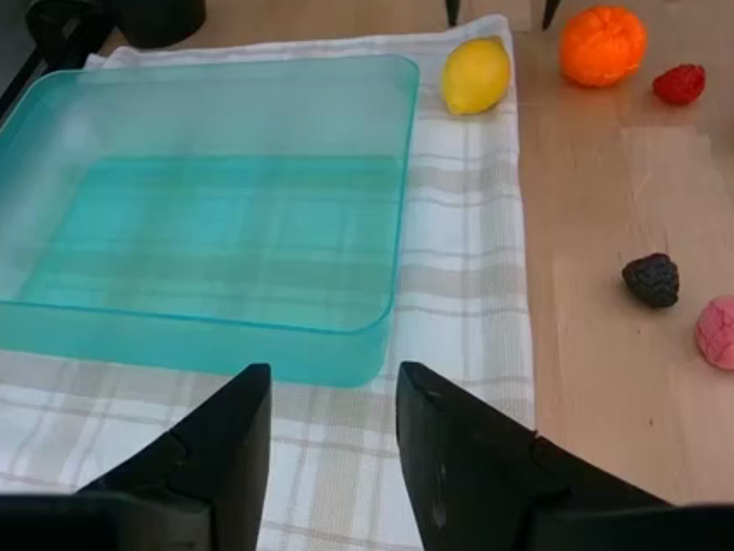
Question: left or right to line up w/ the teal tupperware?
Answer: left

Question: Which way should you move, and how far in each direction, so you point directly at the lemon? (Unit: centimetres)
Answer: That's 10.9 cm right and 7.3 cm up.

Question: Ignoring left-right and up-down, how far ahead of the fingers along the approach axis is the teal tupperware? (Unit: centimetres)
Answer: Roughly 25.6 cm.

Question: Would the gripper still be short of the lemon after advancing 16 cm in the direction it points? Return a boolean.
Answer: True

